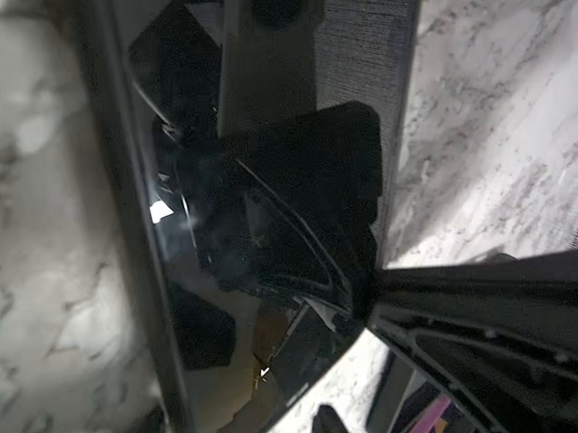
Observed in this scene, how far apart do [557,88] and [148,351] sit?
265 millimetres

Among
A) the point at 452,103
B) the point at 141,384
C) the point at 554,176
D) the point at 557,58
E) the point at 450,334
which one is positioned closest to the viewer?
the point at 141,384

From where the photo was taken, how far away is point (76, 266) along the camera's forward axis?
0.065 meters

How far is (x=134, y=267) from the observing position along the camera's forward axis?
2.88 inches

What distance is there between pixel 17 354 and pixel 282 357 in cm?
6.6

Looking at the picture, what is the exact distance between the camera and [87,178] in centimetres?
6.1

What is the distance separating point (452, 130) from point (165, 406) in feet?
0.436

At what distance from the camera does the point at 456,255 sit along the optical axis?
8.79 inches

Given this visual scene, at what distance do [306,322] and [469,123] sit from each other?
4.21 inches

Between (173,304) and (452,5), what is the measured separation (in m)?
0.115

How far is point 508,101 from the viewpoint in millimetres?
200

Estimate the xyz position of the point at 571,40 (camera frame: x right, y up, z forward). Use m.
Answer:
(0.147, 0.088, 0.238)

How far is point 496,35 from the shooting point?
0.533 ft

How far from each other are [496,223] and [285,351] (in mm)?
195

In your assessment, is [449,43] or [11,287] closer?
[11,287]

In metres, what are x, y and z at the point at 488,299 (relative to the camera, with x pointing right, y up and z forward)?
(0.052, -0.020, 0.120)

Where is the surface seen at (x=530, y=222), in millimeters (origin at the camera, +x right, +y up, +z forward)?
(175, -3, 334)

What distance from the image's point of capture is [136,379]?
3.33 inches

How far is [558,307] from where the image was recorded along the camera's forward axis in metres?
0.116

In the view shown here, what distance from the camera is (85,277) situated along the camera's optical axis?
0.067m

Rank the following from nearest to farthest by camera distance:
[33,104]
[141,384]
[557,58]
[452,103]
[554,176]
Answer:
1. [33,104]
2. [141,384]
3. [452,103]
4. [557,58]
5. [554,176]
